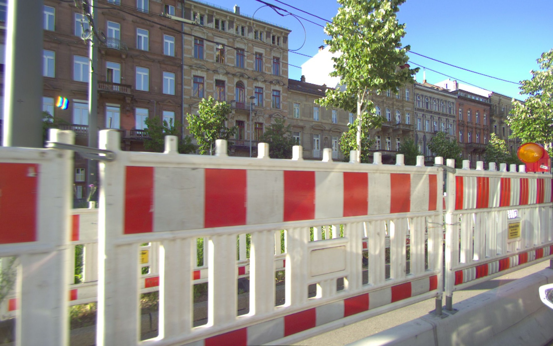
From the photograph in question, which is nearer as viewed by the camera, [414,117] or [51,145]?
[51,145]

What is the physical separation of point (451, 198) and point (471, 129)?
212 ft

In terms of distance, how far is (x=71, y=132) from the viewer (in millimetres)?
22339

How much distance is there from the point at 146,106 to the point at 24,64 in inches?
1008

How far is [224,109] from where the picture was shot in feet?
45.9

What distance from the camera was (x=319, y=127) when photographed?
36278 mm

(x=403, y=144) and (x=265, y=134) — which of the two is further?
(x=403, y=144)

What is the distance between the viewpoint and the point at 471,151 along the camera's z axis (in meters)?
54.5

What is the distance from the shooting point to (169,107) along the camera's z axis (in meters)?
27.3

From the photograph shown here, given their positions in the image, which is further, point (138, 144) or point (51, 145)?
point (138, 144)

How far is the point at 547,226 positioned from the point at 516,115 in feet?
34.1

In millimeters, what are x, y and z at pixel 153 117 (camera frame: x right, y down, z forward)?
(-9574, -4267, 21784)

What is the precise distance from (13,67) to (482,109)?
231 feet

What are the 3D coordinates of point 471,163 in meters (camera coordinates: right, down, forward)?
(37.07, -2.20, 54.55)

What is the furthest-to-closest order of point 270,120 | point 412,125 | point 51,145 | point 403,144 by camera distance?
point 412,125 > point 403,144 > point 270,120 > point 51,145

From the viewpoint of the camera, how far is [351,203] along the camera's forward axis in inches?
66.2

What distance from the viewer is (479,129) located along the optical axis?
186 feet

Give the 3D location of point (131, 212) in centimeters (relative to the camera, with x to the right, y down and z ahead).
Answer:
(-161, 39, 310)

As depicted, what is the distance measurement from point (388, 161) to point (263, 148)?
21922mm

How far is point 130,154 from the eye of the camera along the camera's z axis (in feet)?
83.9

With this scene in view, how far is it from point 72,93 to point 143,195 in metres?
9.85

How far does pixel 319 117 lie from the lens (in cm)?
3646

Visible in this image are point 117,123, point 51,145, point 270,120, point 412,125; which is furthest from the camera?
point 412,125
